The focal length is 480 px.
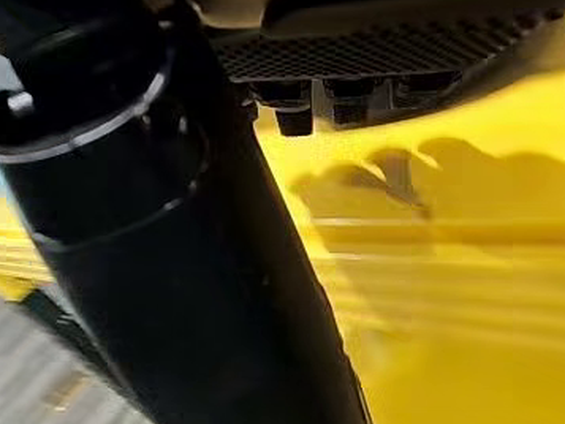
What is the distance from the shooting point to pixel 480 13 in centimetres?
6.2

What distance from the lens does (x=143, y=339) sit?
0.208 feet

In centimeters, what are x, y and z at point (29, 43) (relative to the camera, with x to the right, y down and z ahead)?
(-2.7, -1.8, 5.4)

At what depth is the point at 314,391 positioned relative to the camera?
0.072 meters

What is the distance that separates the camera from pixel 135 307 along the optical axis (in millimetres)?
61

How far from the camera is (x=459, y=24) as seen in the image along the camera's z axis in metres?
0.065

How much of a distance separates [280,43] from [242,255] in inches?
1.24

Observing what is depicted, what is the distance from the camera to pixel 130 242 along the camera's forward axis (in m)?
0.058

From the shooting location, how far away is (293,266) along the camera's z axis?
0.226 ft

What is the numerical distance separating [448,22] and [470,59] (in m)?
0.014

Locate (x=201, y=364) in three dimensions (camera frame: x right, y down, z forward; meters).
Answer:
(-0.011, 0.021, 0.066)

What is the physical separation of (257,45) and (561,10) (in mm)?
40

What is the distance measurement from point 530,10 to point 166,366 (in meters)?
0.067

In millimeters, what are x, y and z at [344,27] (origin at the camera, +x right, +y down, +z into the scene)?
(8, -24, 65)

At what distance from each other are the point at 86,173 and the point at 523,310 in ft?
0.365

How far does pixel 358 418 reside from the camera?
81mm

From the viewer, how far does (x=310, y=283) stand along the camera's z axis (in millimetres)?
73
